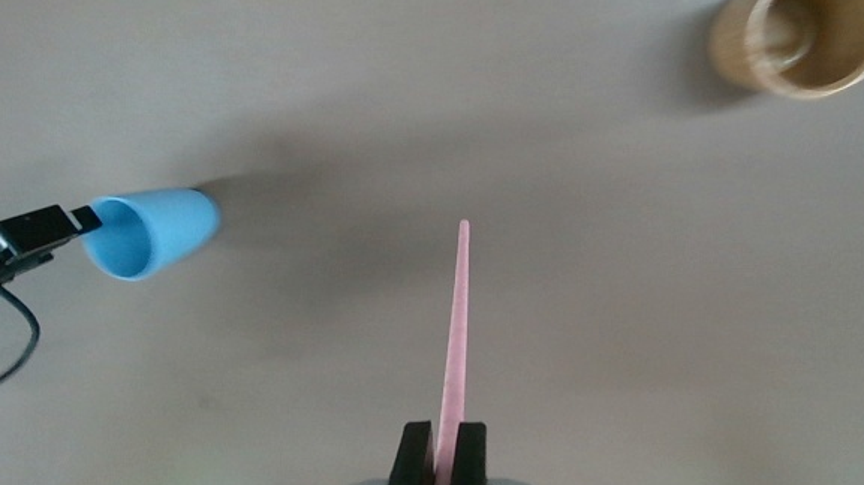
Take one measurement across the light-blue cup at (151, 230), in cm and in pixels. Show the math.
Physical size ≈ 7.3 cm
Endpoints: (147, 192), (156, 271)
Apparent size = √((156 − 147)² + (271 − 192)²) = 80 px
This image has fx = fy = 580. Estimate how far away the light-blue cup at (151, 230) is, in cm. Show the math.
Distance = focal length × physical size / apparent size = 580 × 7.3 / 80 = 52.9 cm
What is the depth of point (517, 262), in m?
0.558
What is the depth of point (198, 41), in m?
0.545
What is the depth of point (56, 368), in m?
0.715
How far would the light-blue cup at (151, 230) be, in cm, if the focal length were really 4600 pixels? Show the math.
Distance = focal length × physical size / apparent size = 4600 × 7.3 / 80 = 419.8 cm
